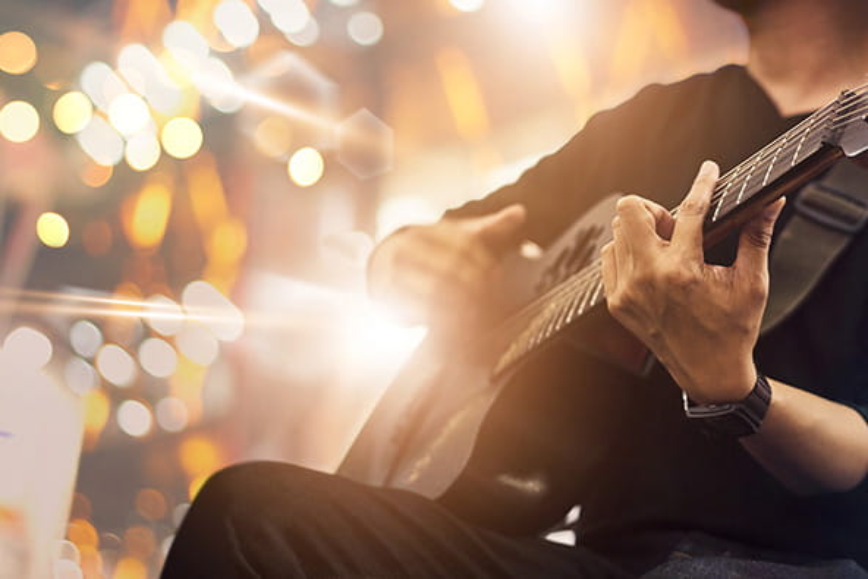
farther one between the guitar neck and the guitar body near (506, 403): The guitar body.
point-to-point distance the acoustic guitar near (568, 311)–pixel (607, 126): 40 cm.
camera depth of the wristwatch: 100 cm.
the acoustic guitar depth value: 119 cm.
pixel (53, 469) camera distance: 152 cm.
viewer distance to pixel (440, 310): 145 cm.
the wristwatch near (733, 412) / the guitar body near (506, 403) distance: 33 cm.
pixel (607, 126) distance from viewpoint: 152 cm.
